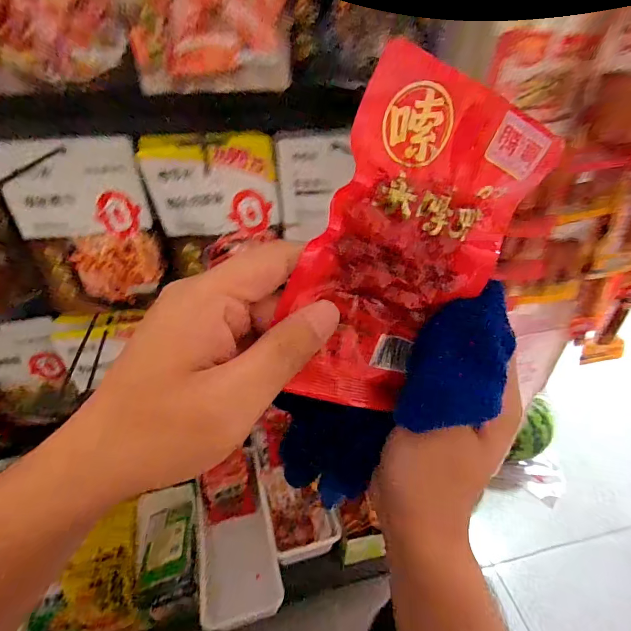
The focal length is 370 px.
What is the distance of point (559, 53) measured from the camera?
34.1cm

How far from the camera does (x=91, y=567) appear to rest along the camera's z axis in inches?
22.34

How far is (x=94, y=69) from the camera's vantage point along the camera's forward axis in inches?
16.49

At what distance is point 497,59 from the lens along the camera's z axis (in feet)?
1.11

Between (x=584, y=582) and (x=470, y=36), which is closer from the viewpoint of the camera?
(x=470, y=36)

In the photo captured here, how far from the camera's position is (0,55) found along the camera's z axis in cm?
40.1

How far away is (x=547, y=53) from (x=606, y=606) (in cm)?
105.7

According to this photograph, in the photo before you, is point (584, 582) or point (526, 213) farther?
point (584, 582)

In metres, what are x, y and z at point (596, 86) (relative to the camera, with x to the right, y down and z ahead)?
(0.269, -0.219, 0.361)

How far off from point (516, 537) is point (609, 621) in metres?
0.23

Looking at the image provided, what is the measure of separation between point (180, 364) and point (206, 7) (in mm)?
416

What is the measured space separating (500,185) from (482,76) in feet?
0.88

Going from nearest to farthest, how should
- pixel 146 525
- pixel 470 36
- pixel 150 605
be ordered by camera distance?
pixel 470 36 → pixel 150 605 → pixel 146 525

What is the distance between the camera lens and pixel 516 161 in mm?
145

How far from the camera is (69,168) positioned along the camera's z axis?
0.50 metres

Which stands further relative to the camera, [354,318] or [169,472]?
[354,318]

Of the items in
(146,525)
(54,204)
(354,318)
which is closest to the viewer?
(354,318)

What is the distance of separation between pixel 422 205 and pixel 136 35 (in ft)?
1.42

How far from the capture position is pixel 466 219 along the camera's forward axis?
149 mm

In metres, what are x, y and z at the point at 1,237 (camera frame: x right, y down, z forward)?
(-0.449, -0.111, 0.532)

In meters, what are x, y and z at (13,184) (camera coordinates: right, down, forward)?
(-0.398, -0.172, 0.491)

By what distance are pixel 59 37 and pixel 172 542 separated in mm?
717

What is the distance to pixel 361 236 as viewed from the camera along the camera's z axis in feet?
0.47
